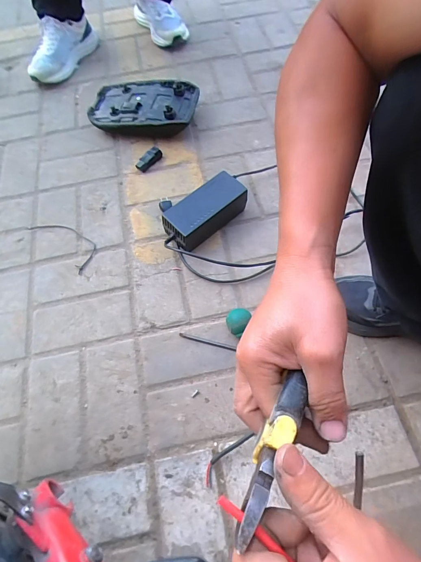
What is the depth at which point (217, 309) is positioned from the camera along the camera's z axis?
1.952ft

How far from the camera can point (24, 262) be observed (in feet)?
2.19

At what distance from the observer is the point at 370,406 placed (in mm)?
510

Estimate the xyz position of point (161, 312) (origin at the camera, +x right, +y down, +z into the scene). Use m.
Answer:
(-0.091, 0.059, 0.597)

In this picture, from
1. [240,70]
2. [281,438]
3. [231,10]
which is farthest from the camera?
[231,10]

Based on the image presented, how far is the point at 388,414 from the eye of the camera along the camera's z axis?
1.649ft

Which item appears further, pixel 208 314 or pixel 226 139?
pixel 226 139

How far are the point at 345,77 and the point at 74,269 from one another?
1.860 feet

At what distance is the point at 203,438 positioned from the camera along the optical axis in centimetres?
50.3

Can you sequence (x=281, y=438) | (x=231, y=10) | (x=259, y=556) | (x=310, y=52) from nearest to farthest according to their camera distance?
1. (x=259, y=556)
2. (x=281, y=438)
3. (x=310, y=52)
4. (x=231, y=10)

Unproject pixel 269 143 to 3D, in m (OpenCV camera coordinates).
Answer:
(0.140, -0.328, 0.765)

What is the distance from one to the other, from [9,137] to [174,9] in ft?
1.92

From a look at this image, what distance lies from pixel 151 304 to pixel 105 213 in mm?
250

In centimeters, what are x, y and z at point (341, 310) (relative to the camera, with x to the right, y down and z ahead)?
(8.5, 1.9, 20.8)

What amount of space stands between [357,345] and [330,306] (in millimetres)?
397

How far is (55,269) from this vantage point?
65.2 centimetres

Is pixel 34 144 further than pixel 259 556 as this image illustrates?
Yes

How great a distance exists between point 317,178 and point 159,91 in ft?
2.31

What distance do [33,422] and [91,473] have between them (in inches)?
5.11

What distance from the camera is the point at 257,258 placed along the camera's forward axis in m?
0.64

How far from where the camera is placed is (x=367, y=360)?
0.54 meters

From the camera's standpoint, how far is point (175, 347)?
568 mm

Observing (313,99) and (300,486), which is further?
(313,99)
